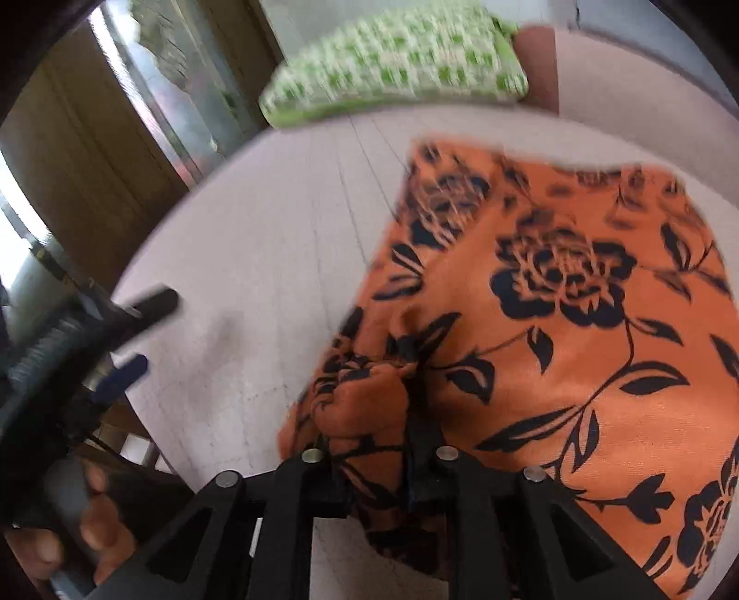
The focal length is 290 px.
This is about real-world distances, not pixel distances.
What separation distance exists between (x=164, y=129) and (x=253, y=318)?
949 mm

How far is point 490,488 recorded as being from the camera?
0.06m

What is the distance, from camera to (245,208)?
291 mm

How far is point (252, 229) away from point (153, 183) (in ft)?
2.64

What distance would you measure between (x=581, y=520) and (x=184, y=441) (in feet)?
0.67

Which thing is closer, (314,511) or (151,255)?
(314,511)

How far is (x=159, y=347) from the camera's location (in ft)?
0.66

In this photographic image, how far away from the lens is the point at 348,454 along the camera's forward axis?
0.247 feet

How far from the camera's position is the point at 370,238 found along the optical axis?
0.667 ft

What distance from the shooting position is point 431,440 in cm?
8.2

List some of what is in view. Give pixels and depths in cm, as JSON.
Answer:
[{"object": "orange flowered cloth", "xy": [578, 346], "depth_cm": 9.4}]

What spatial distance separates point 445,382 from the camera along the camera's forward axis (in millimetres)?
107

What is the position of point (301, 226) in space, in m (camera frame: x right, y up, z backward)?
(-0.061, 0.084, -0.234)

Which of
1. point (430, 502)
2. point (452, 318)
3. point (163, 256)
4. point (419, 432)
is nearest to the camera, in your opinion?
point (430, 502)

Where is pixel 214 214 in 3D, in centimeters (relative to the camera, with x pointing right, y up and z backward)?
(-20.5, 14.3, -31.4)

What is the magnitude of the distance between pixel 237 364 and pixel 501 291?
15.7cm

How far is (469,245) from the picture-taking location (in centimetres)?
13.5

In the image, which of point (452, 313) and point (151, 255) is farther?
point (151, 255)
